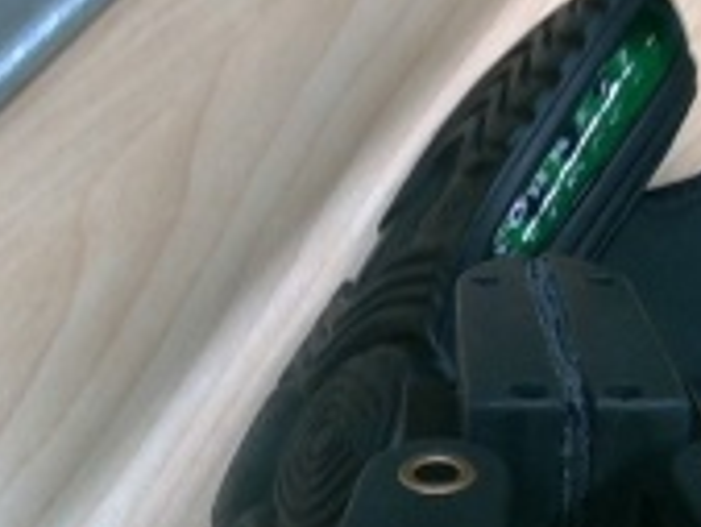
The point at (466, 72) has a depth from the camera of 25.4cm.
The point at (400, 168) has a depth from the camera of 24.2cm.
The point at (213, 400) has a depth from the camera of 21.8cm.
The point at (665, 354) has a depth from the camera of 9.4cm.
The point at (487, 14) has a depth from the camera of 26.2cm.
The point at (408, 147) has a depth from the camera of 24.5cm.
